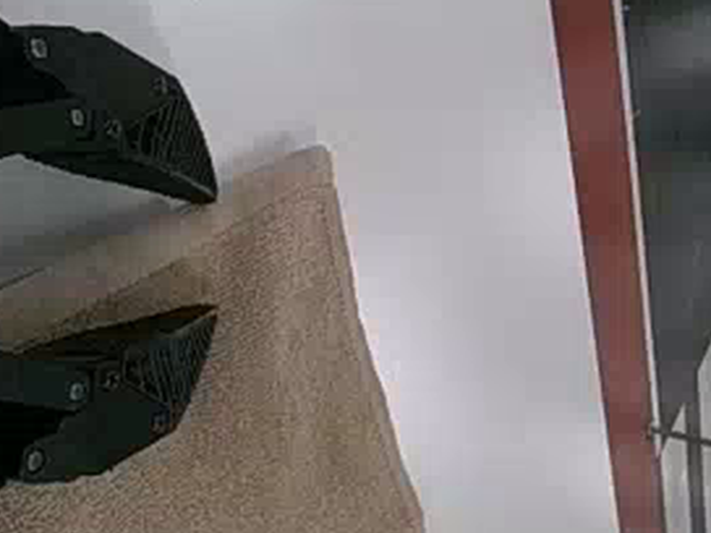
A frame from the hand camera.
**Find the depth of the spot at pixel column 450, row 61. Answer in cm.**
Approximately 34.8 cm.

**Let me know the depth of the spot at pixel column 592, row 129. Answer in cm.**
The spot at pixel column 592, row 129 sits about 250.6 cm away.

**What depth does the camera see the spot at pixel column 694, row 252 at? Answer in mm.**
3799 mm or so.

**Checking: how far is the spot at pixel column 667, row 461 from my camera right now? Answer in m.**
It's 3.582 m away.

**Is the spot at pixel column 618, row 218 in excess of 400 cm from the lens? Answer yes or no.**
No.

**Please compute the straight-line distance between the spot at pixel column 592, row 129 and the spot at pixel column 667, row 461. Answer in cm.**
That's roughly 241.7 cm.

